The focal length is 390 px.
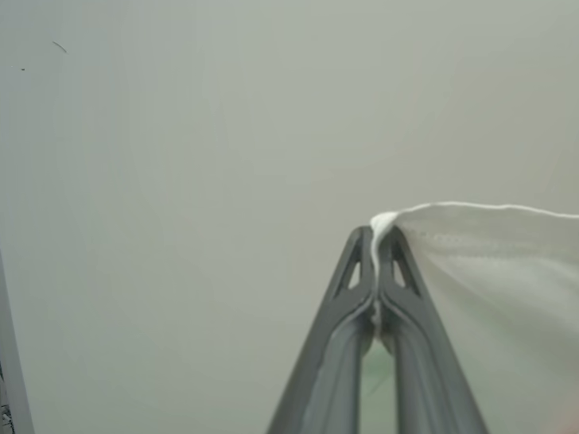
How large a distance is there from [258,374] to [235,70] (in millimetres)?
455

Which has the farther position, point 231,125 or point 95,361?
point 95,361

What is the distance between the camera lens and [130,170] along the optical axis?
22.79 inches

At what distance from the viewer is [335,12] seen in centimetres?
53.2

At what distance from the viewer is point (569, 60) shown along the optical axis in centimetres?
51.6

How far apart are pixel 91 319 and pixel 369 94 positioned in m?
0.52

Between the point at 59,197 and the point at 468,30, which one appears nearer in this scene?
the point at 468,30

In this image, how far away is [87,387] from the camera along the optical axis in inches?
24.92

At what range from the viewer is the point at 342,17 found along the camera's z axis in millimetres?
532

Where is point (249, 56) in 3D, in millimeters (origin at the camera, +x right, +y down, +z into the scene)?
(-54, -223, 548)

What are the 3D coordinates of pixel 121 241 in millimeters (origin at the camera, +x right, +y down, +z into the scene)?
(-233, 34, 595)

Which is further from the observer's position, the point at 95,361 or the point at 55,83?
the point at 95,361

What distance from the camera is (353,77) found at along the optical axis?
21.47 inches

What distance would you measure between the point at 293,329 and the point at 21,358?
394mm

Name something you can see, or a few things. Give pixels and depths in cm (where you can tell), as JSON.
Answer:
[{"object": "white sleeve", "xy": [537, 296]}, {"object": "pale partition wall", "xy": [331, 98], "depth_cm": 55.2}]

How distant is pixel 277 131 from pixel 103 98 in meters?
0.23

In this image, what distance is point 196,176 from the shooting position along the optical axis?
1.895 ft

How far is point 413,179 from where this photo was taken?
1.845 feet
